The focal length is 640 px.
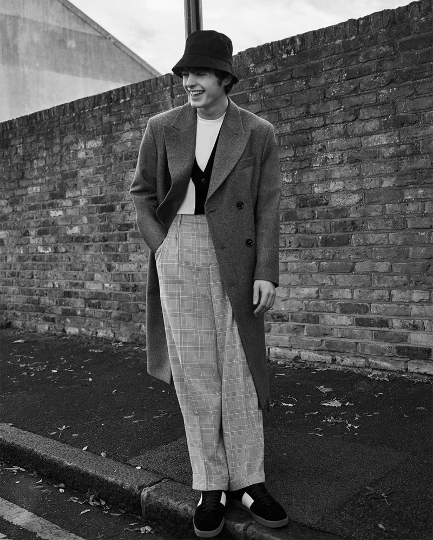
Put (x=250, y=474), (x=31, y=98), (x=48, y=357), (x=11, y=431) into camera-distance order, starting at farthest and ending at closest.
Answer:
(x=31, y=98) > (x=48, y=357) > (x=11, y=431) > (x=250, y=474)

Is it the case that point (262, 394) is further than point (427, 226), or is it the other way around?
point (427, 226)

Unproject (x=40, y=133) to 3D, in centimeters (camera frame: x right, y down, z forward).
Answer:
(-214, -166, 774)

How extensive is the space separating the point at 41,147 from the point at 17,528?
555 centimetres

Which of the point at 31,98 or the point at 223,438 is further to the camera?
the point at 31,98

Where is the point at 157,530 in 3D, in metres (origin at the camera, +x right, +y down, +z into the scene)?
(-0.27, 1.21, 2.96)

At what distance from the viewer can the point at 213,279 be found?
9.34 ft

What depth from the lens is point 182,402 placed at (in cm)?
288

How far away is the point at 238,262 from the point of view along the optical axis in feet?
9.29

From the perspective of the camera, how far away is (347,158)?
16.1 ft

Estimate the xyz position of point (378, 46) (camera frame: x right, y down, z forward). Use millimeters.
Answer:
(1192, -1644, 4676)

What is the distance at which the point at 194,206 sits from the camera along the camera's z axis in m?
2.88

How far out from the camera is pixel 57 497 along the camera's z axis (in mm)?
3395

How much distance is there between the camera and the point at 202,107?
2855 millimetres

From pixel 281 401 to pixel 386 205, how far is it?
163cm

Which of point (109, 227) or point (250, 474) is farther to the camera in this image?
point (109, 227)

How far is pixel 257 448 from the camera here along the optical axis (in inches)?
112

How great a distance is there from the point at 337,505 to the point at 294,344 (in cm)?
261

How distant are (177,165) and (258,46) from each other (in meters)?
2.97

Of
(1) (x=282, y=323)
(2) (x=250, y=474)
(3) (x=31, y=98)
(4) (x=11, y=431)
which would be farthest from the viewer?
(3) (x=31, y=98)

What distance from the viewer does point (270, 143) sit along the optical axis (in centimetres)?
296

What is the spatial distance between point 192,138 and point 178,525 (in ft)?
5.80

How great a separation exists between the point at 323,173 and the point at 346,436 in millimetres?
2230
